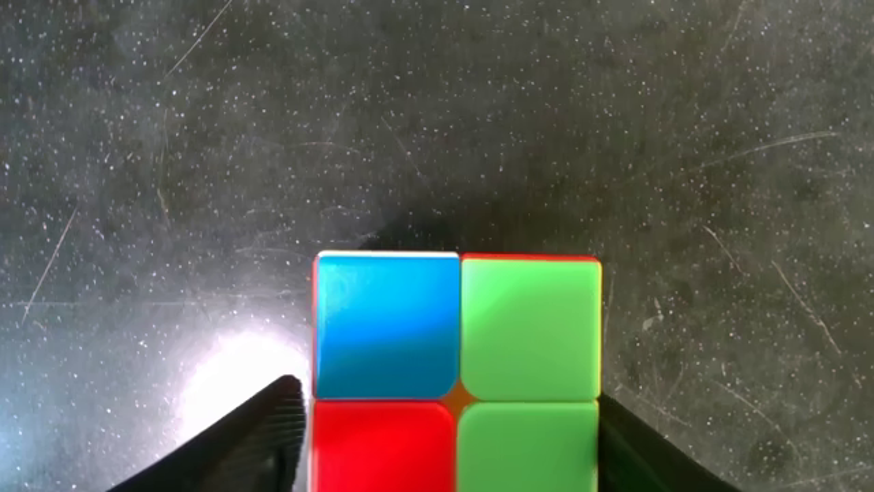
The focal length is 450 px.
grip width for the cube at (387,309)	2.5 centimeters
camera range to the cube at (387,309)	7.9 centimeters
